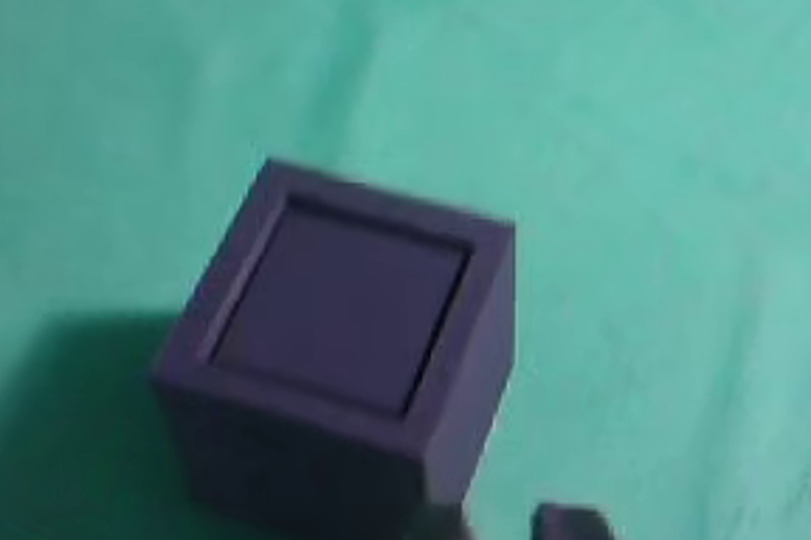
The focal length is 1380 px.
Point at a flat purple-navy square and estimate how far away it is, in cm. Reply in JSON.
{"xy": [336, 310], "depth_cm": 38.4}
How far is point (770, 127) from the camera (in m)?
0.529
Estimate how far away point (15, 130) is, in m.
0.526
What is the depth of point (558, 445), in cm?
44.8
